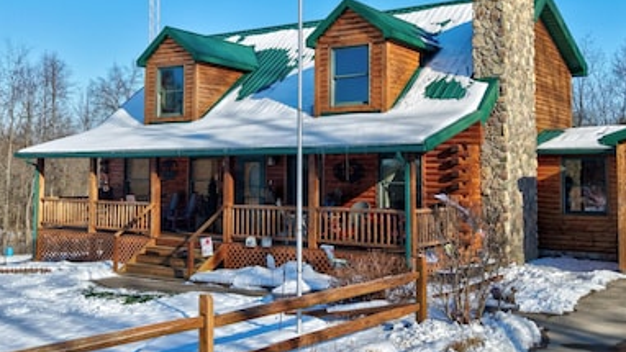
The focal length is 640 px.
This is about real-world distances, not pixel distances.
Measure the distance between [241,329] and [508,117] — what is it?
8.87 metres

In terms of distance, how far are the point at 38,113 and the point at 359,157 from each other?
3047cm

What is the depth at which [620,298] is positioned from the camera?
11662 mm

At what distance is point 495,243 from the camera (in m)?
9.94

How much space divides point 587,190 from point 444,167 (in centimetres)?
406

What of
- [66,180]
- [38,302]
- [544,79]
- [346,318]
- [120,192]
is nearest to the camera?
[346,318]

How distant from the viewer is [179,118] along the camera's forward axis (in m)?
19.8

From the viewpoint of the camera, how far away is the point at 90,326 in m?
10.6

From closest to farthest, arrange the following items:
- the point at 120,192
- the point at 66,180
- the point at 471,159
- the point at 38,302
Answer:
1. the point at 38,302
2. the point at 471,159
3. the point at 120,192
4. the point at 66,180

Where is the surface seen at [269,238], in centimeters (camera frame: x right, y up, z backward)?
(-102, -145, -1531)

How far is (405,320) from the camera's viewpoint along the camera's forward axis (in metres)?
9.64

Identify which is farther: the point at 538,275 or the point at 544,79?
the point at 544,79

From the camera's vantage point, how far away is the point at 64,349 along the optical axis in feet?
17.7

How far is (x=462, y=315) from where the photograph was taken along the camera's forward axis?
359 inches

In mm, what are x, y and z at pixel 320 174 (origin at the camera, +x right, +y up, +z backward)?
(200, 56, -17127)

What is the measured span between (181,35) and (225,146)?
5.86 m

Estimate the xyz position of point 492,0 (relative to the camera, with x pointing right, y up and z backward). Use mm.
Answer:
(4429, 4327, -15534)

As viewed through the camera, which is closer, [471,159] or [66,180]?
[471,159]

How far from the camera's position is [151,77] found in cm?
2029

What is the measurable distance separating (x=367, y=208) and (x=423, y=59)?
547 cm

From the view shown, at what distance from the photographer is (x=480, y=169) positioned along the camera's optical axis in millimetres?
15394

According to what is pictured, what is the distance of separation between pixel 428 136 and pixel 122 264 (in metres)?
8.90

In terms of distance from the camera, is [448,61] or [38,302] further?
[448,61]
